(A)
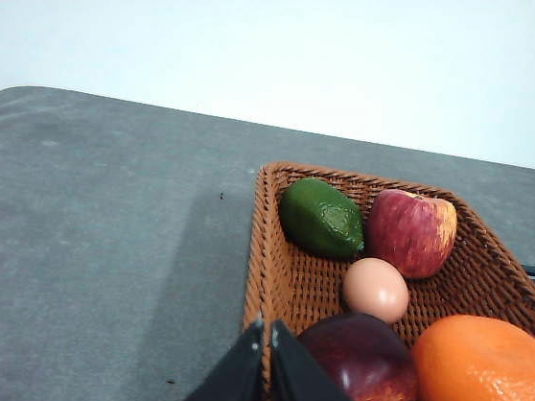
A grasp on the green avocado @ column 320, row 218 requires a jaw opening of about 5.9 cm.
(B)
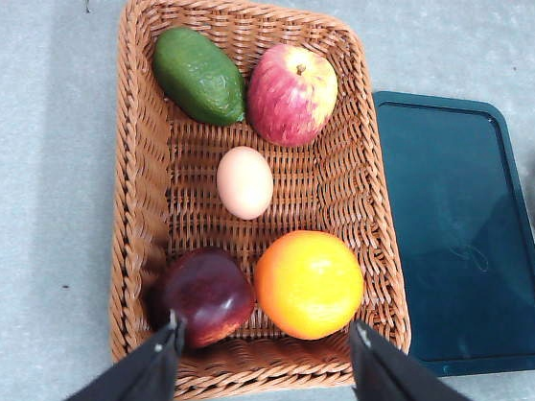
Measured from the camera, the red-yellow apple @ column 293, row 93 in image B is 32.2 cm away.
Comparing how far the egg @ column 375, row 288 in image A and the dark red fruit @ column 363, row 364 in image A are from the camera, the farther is the egg.
